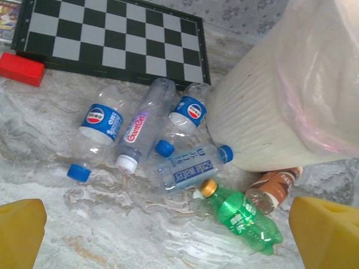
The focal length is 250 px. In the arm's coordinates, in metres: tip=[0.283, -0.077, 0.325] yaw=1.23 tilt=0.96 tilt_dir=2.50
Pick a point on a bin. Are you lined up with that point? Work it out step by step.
Bin: pixel (259, 113)
Spot straight below the gripper: (83, 229)
Gap right in the image ≈ 0.218 m
Gap up in the image ≈ 0.158 m
Image right, in the arm's axes = (cos(yaw), sin(yaw)) = (cos(1.23), sin(1.23)) = (0.334, 0.942)
Image up, in the arm's axes = (-sin(yaw), cos(yaw)) = (-0.942, 0.334)
Move = gap right × image right + gap up × image up = 0.218 × (0.334, 0.942) + 0.158 × (-0.942, 0.334) = (-0.076, 0.258) m
Target = tip + move = (0.283, -0.077) + (-0.076, 0.258) = (0.207, 0.181) m
Distance to move = √((-0.076)² + 0.258²) = 0.269 m
Lined up (within 0.02 m)? 0.269 ≥ 0.02, so no
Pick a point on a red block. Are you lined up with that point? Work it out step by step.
Red block: pixel (20, 69)
Spot straight below the gripper: (83, 229)
Gap right in the image ≈ -0.129 m
Gap up in the image ≈ 0.224 m
Image right, in the arm's axes = (cos(yaw), sin(yaw)) = (cos(1.23), sin(1.23)) = (0.334, 0.942)
Image up, in the arm's axes = (-sin(yaw), cos(yaw)) = (-0.942, 0.334)
Move = gap right × image right + gap up × image up = -0.129 × (0.334, 0.942) + 0.224 × (-0.942, 0.334) = (-0.254, -0.047) m
Target = tip + move = (0.283, -0.077) + (-0.254, -0.047) = (0.029, -0.124) m
Distance to move = √((-0.254)² + (-0.047)²) = 0.258 m
Lined up (within 0.02 m)? 0.258 ≥ 0.02, so no
